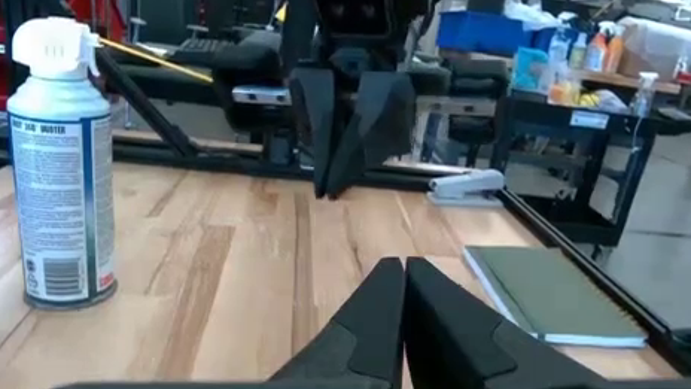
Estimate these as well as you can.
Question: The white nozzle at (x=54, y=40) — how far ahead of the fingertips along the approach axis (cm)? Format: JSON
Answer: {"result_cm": 25.1}

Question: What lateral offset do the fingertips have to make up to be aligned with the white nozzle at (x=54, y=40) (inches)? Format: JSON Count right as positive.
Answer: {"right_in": -8.8}

